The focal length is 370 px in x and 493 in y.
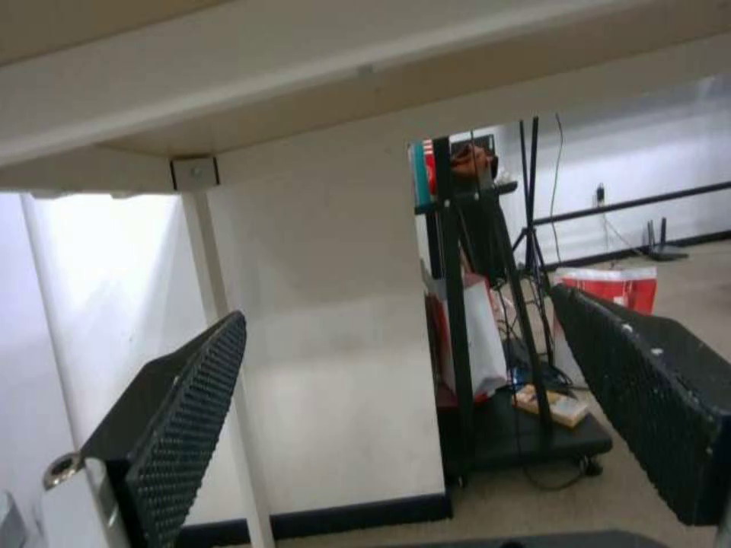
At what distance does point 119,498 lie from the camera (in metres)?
0.068

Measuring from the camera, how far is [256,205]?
85.1cm

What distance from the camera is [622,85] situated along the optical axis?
652 millimetres

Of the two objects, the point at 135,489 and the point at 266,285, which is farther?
the point at 266,285

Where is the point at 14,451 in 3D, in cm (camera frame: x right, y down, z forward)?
(-77.6, 28.1, 80.4)

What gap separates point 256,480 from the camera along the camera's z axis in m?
0.893

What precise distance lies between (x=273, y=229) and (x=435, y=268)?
589 millimetres

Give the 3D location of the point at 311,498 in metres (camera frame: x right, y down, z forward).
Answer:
(-0.144, 0.421, 0.952)

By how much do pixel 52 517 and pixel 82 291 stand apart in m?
1.088

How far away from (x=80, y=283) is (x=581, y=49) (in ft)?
3.698

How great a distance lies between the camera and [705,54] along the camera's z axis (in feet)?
2.078

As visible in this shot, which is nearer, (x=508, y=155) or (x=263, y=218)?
(x=263, y=218)

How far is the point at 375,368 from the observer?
886 millimetres

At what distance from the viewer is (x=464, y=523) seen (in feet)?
2.918

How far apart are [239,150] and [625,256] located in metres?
3.053

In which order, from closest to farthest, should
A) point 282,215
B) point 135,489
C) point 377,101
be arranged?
point 135,489, point 377,101, point 282,215

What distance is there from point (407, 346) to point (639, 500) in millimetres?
598

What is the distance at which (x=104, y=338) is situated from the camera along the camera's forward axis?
93.2 centimetres

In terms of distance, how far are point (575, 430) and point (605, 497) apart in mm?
132

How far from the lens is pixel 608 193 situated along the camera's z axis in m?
2.806

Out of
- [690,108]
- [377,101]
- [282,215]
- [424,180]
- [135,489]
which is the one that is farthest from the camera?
[690,108]

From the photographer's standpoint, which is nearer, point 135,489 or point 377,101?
point 135,489

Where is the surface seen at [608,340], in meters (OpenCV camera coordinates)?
(0.060, 0.011, 0.093)
